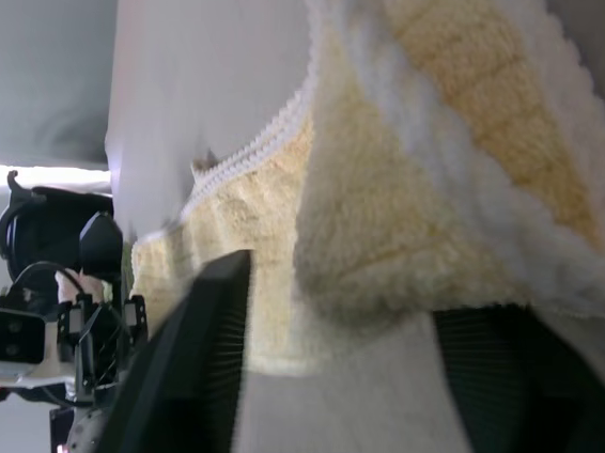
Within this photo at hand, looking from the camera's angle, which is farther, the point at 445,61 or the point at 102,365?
the point at 102,365

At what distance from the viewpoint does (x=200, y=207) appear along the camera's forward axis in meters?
0.27

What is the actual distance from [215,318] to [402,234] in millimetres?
34

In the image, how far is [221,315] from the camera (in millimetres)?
71

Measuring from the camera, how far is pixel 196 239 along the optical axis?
28.7 centimetres

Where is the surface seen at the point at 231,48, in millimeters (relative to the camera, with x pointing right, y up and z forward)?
(-40, 100, 233)

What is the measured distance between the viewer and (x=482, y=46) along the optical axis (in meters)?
0.07

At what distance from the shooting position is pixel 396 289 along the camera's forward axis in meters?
0.07

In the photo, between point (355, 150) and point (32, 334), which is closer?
point (355, 150)

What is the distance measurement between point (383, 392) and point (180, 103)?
10.79 inches

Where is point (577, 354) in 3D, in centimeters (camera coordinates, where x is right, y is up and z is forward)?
(4.2, -2.0, 6.5)

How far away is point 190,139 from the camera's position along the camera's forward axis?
310 millimetres

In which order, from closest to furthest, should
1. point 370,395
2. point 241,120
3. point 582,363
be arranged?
point 582,363 < point 370,395 < point 241,120

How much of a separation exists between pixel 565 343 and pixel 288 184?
0.401 feet

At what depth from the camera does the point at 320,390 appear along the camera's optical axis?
0.17m

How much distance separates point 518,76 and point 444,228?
32 millimetres

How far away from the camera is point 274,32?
0.629 feet

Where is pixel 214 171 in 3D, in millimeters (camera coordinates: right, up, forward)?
(-50, 31, 237)

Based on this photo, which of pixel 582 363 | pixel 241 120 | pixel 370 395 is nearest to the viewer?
pixel 582 363

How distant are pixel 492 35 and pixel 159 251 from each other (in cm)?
33.4

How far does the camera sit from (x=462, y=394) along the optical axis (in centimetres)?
7.2

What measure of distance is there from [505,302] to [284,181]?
0.12 metres

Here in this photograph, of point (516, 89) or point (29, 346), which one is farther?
point (29, 346)
